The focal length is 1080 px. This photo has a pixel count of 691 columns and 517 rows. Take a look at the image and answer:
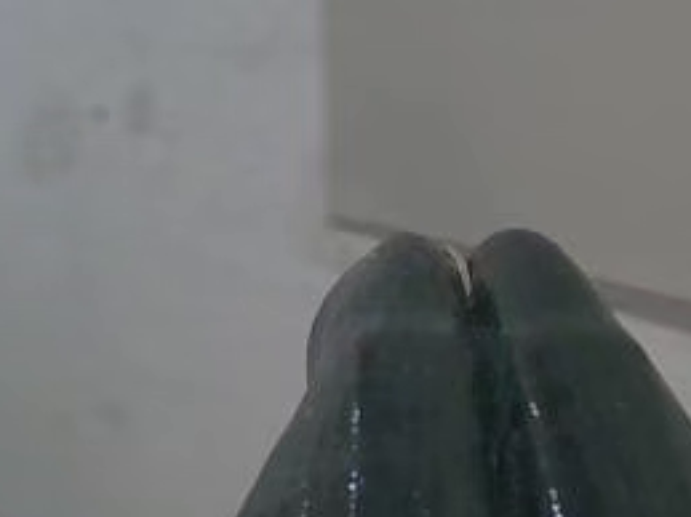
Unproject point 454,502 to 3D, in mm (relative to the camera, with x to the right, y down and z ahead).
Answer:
(6, 14, 64)

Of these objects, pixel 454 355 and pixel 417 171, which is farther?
pixel 417 171

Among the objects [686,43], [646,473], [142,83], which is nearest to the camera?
[646,473]

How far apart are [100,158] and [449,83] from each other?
27.2cm

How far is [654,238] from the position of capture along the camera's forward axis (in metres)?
0.36

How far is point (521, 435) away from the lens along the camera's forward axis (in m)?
0.07

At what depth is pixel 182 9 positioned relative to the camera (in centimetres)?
52.5

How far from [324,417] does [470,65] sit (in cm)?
34.1

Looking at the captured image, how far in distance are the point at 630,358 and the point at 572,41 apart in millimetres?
303

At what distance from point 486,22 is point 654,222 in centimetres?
9.5

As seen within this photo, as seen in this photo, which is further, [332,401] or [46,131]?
[46,131]

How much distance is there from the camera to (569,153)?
0.37 metres

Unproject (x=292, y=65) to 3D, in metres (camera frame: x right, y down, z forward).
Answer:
(-0.023, -0.084, 0.474)

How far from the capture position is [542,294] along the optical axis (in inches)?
3.18

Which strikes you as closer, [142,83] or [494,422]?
[494,422]

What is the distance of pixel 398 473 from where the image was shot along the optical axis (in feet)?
0.21

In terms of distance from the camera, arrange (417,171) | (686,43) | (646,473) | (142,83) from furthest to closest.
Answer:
1. (142,83)
2. (417,171)
3. (686,43)
4. (646,473)

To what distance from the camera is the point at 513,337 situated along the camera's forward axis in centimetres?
7.5

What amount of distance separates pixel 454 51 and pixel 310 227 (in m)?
0.12

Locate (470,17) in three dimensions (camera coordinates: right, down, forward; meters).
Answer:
(0.046, -0.088, 0.392)

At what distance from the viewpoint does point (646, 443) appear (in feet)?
0.22

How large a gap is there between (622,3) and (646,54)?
0.02 m

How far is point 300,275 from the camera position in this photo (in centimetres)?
50.3
